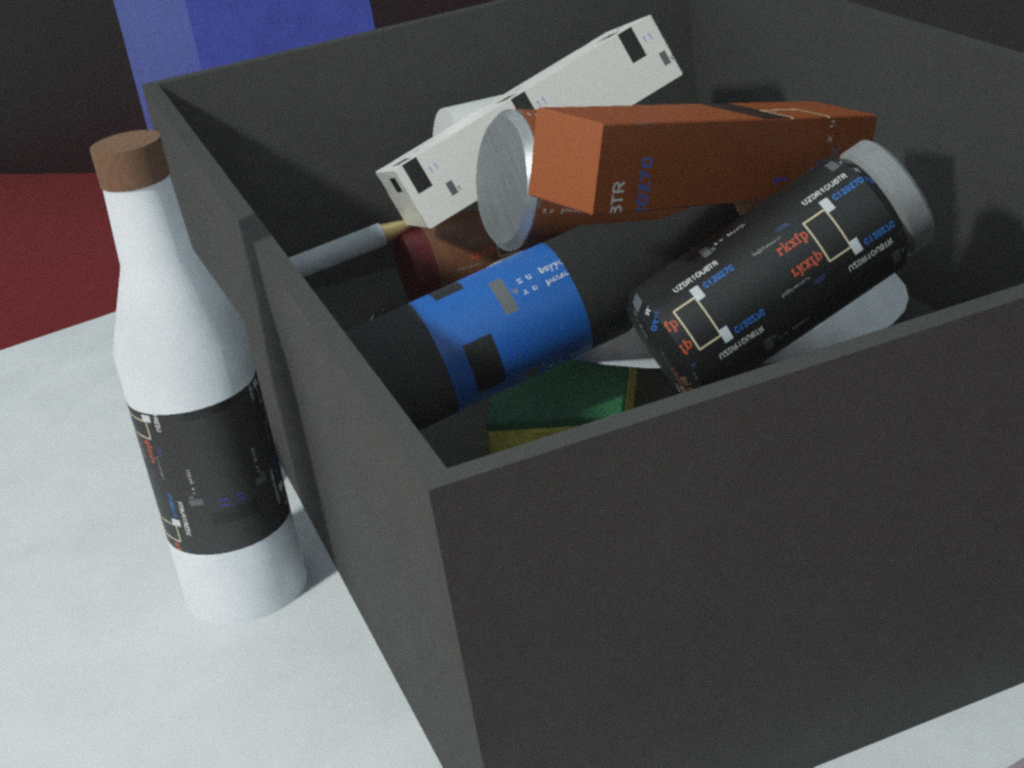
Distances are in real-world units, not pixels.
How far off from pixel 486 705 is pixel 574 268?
291 mm

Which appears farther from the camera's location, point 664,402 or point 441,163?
point 441,163

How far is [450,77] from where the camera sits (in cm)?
104.1

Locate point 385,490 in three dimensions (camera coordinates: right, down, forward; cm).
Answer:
(-4.5, 3.8, 54.0)

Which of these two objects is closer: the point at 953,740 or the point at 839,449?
the point at 839,449

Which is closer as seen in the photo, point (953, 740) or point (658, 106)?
point (953, 740)

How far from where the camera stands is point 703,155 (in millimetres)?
695

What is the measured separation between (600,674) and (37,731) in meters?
0.286

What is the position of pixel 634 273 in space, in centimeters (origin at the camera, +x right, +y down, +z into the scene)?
(6.1, -5.5, 74.8)

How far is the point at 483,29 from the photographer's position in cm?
103.6

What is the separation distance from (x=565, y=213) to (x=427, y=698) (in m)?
0.284

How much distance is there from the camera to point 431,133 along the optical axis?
3.449 ft

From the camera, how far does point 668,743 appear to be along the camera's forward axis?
1.778 feet

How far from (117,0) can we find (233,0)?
448 millimetres

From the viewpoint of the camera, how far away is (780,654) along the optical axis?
1.788ft

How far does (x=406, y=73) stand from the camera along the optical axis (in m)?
1.028

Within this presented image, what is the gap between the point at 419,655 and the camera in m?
0.576

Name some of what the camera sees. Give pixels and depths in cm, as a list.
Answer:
- box (569, 82): 87.1 cm
- jar (782, 267): 69.6 cm
